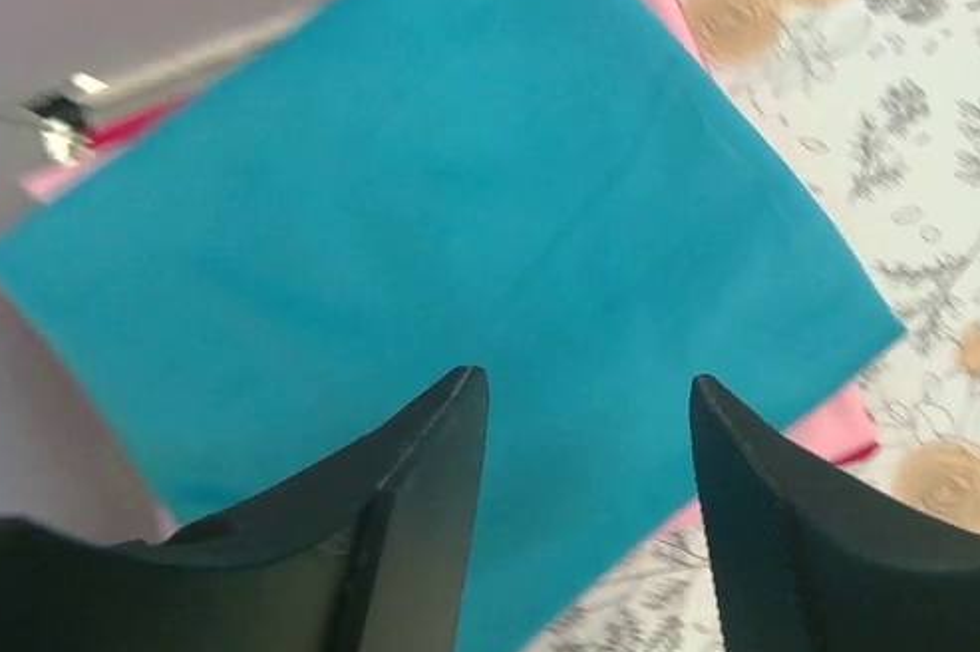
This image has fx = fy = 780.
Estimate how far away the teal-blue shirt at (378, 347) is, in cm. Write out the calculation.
Real span ≈ 21.9 cm
Edge pixels: (176, 514), (709, 76)
Span in pixels = √((709 - 176)² + (514 - 76)²) = 690 px
Depth = focal length · real span / span in pixels = 780 · 21.9 / 690 = 24.8 cm
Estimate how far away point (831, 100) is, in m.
0.309
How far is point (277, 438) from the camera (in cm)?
24.1
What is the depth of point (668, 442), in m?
0.239
